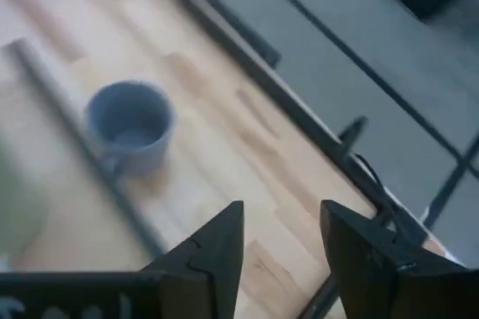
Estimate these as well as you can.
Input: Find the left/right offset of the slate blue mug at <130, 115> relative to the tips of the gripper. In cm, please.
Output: Left 16.5 cm.
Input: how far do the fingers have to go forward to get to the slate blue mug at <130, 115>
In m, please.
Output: 0.257 m.
